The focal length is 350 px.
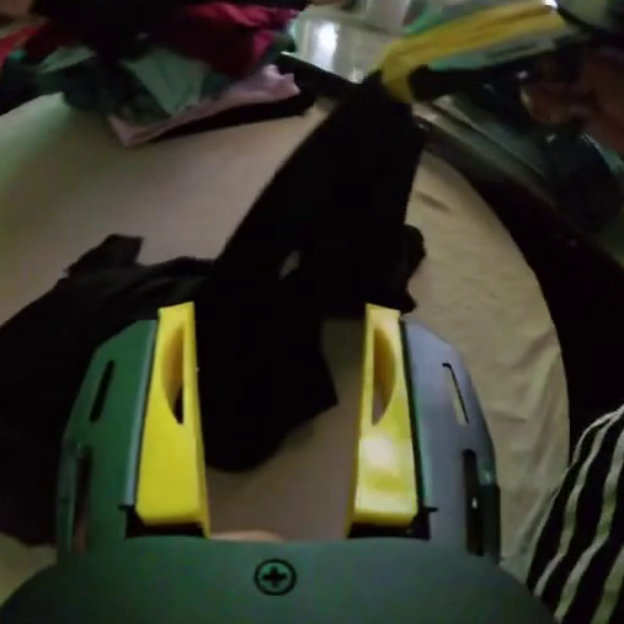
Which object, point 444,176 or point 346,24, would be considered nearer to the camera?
point 444,176

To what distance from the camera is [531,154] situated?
0.469 meters

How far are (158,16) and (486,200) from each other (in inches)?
20.31

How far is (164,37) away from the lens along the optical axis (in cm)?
27.9

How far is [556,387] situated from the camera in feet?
1.159

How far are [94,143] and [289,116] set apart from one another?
0.297m

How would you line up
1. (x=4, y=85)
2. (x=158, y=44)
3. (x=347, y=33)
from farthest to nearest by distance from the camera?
(x=347, y=33) > (x=4, y=85) > (x=158, y=44)

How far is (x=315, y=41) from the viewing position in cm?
58.2

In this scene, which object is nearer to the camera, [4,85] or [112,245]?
[112,245]

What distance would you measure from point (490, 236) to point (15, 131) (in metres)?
0.764

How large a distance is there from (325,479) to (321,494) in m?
0.013

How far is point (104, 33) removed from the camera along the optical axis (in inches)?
10.02

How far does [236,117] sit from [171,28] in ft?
0.605

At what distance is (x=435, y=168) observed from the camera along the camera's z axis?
1.626 feet

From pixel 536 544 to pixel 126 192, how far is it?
59.8cm

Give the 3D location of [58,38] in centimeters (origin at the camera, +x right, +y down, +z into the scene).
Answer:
(-30.2, -33.8, 26.9)

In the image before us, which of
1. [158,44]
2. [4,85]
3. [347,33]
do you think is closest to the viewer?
[158,44]

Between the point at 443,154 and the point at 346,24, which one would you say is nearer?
the point at 443,154

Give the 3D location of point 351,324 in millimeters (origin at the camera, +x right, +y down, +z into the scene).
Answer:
(39, 12, 343)

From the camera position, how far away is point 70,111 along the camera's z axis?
426 mm

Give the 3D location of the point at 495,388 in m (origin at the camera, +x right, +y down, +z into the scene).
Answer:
(0.196, 0.080, 0.338)

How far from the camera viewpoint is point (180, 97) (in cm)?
34.8

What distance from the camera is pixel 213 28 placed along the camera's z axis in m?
0.286
